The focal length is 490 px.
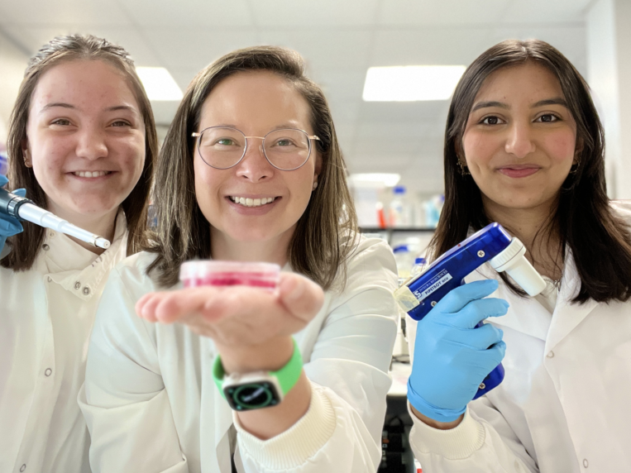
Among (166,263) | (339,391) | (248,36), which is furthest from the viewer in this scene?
(248,36)

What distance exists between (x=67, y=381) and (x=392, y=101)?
4.58 m

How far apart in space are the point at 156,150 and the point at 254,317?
1032 mm

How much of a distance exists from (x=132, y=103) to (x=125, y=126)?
6 centimetres

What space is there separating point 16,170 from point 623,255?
1474mm

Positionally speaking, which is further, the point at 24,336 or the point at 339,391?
the point at 24,336

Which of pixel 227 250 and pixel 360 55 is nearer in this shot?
pixel 227 250

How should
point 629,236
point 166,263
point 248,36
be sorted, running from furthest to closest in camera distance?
point 248,36, point 629,236, point 166,263

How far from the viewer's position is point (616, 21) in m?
3.31

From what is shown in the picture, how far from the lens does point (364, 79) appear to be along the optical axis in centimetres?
459

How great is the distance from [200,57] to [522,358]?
3.87m

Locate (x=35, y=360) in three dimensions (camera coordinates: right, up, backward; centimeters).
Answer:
(-63, -28, -112)

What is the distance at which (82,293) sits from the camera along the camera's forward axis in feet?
3.93

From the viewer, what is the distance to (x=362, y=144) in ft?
22.4

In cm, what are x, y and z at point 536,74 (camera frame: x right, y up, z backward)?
(50, 37, -111)

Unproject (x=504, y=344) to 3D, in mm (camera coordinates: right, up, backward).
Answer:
(351, -201, -908)

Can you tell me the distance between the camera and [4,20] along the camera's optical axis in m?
3.71

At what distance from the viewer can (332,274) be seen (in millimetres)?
987

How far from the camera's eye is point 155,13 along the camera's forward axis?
3.55 metres

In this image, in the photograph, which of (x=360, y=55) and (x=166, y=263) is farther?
(x=360, y=55)

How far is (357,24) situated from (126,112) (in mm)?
2812

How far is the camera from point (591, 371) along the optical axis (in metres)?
1.06

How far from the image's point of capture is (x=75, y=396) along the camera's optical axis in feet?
3.67
